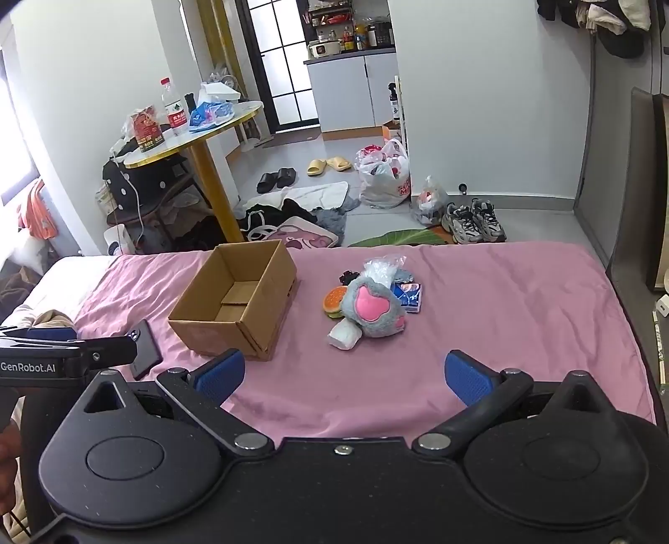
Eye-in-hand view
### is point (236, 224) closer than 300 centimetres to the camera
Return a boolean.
true

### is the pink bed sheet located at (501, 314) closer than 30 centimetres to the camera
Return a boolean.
false

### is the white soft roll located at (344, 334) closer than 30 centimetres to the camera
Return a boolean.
false

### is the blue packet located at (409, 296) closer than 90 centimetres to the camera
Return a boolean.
true

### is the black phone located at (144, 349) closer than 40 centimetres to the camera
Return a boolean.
false

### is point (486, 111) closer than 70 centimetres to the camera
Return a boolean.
false

